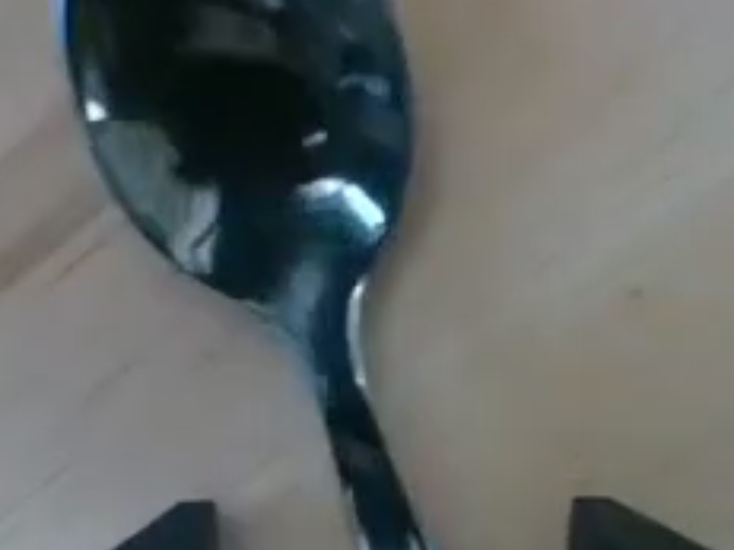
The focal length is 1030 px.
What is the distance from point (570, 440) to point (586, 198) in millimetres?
25

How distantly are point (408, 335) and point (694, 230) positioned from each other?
29 mm

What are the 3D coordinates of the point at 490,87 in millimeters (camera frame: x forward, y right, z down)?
(99, 11, -17)

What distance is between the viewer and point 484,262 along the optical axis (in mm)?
102

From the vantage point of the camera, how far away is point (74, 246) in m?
0.100

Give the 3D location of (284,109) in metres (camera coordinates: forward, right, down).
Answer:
(0.092, -0.007, -0.014)

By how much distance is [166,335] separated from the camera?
0.335ft

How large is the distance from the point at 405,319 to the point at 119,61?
3.6 centimetres

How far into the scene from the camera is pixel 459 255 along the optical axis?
10.1 centimetres

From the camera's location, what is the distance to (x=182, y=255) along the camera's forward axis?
9.4 centimetres

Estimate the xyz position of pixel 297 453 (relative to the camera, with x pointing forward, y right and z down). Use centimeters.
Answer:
(10.5, -0.7, 1.8)

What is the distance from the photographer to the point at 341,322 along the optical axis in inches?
3.81

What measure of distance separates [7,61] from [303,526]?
0.178 feet

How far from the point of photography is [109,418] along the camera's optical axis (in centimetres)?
10.3

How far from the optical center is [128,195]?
0.305ft

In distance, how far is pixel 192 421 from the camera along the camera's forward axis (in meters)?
0.104

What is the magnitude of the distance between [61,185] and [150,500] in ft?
0.110
